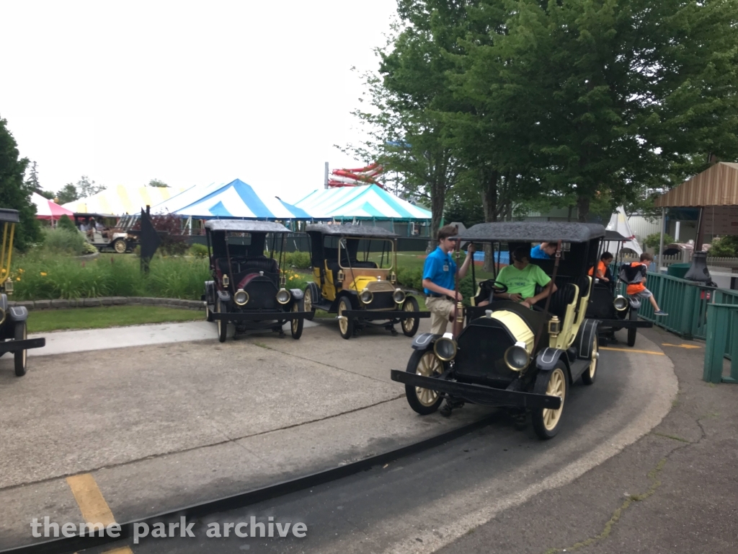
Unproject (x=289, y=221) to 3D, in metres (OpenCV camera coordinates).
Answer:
(-4.31, -2.98, 31.72)

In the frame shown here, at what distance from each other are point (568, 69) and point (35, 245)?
14414 millimetres

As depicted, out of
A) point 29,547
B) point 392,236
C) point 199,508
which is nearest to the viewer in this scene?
point 29,547

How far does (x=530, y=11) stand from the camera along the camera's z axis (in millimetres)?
12625

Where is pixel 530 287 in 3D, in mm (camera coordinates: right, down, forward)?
(1804, 117, 6539)

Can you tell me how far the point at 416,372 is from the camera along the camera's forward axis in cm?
610

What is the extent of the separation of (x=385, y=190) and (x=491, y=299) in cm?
2817

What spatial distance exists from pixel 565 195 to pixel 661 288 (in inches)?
123

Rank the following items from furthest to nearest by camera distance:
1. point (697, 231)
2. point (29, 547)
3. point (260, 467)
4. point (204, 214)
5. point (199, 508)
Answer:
point (204, 214) > point (697, 231) > point (260, 467) > point (199, 508) > point (29, 547)

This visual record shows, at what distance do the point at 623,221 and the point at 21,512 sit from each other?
25.2 meters

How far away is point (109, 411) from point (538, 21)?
1137cm

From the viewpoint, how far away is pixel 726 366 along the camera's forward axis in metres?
8.67

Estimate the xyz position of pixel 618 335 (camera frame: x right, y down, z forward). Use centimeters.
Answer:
(497, 116, 1171)

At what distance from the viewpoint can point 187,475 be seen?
4.61m

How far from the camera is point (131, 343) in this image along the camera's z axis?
29.7 feet

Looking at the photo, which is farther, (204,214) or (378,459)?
(204,214)

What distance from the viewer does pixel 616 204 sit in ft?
49.8

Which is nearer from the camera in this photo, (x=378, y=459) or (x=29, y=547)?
(x=29, y=547)

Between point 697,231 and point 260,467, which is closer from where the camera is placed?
point 260,467

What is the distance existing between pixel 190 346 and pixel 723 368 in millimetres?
7767

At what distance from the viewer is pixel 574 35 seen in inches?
500

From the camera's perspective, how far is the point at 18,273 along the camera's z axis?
11867 mm

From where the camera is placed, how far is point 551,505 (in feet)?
13.9
